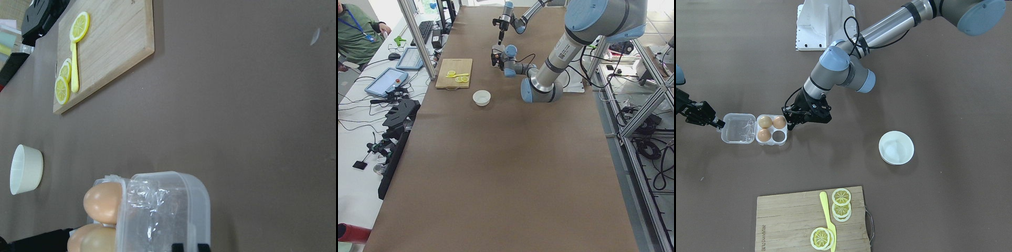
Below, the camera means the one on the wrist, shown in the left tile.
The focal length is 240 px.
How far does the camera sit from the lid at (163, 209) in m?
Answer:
About 0.207 m.
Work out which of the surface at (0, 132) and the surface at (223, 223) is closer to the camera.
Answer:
The surface at (223, 223).
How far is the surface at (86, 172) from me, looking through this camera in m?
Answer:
About 0.422 m.
